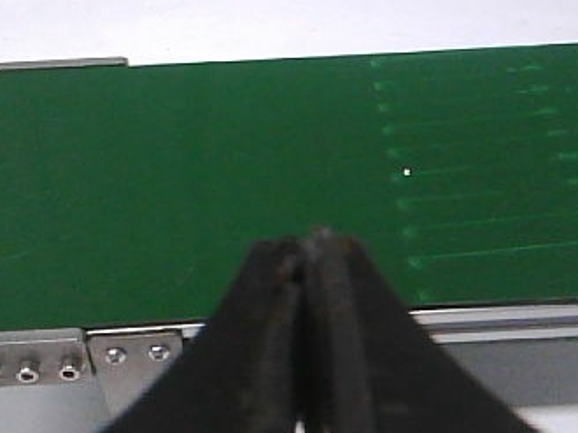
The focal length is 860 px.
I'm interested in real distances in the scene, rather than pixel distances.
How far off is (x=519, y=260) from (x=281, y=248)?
0.773ft

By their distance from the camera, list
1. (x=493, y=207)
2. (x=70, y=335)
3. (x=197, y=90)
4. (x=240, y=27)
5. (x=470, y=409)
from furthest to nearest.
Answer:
(x=240, y=27)
(x=197, y=90)
(x=493, y=207)
(x=70, y=335)
(x=470, y=409)

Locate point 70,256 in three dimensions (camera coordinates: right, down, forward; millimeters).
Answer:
(-84, 15, 338)

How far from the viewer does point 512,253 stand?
1.090ft

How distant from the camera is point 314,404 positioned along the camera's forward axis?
104 mm

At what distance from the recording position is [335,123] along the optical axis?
38.3 centimetres

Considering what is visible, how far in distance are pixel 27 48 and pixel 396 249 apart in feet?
1.02

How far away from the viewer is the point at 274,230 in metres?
0.34

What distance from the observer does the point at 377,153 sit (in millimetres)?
370

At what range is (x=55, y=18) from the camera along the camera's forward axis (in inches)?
21.81

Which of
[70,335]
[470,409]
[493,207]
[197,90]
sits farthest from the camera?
[197,90]

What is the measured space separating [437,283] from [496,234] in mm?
35

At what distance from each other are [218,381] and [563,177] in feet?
0.99

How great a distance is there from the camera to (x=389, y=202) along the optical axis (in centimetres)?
35.1

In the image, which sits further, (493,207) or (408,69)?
(408,69)

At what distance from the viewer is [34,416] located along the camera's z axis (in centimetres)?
37.3

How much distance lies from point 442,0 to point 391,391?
51.1cm

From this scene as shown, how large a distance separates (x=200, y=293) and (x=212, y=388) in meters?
0.24

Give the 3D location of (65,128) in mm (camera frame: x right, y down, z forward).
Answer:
(-100, -39, 386)

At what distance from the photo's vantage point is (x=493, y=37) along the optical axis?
0.53 m

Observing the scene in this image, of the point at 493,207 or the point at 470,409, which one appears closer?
the point at 470,409

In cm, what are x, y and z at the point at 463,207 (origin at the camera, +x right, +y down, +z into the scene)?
(7.0, -0.4, 34.8)

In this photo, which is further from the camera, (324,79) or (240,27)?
(240,27)
